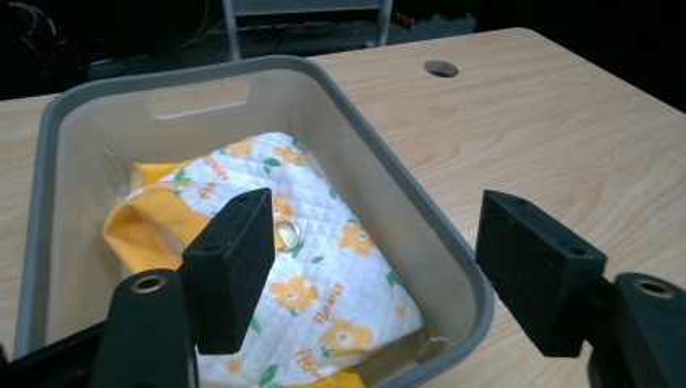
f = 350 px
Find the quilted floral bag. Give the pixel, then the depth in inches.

(324, 267), 9.0 inches

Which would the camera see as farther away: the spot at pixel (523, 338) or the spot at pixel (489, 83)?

That's the spot at pixel (489, 83).

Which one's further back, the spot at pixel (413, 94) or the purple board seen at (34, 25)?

I don't see the purple board anywhere in the frame.

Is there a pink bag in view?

nope

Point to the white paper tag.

I can't find the white paper tag in this picture.

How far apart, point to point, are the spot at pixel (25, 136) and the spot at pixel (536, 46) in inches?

approx 26.9 inches

